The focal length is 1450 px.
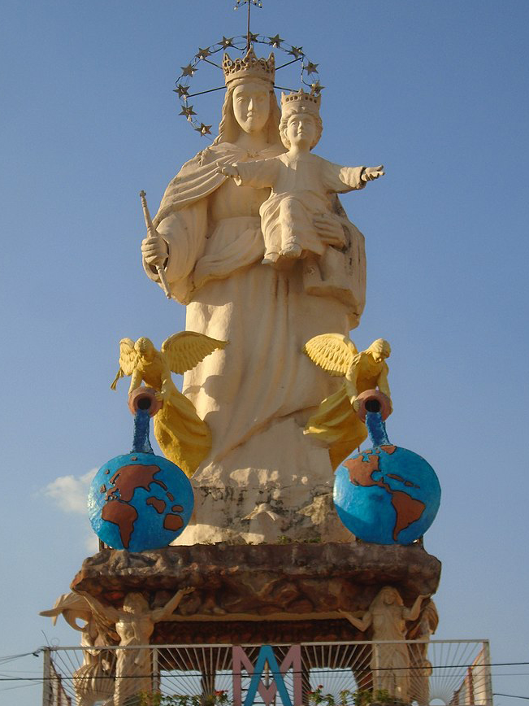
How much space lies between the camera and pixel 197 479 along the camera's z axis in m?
19.7

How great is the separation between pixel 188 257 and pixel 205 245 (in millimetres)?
503

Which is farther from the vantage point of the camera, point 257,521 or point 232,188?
point 232,188

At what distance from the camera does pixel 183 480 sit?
1826 centimetres

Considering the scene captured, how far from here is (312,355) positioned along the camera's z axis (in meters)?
20.3

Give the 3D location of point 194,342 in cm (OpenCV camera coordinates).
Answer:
(-98, -15, 2042)

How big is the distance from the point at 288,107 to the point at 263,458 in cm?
551

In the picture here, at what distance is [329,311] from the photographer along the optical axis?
69.6 ft

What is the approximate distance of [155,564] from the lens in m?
17.5

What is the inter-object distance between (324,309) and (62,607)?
18.9ft

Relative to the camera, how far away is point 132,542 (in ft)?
58.2

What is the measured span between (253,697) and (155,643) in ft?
9.63

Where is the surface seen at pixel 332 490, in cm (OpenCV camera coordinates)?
(90, 180, 1910)

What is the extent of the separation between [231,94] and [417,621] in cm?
907

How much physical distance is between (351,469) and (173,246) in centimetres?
509

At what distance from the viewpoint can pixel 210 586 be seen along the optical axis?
17.5 m

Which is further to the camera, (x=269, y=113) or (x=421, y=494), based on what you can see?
(x=269, y=113)

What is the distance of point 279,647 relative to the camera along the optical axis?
56.6ft

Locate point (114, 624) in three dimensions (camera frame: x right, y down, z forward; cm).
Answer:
(-185, 335, 1790)

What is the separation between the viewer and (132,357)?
1989cm
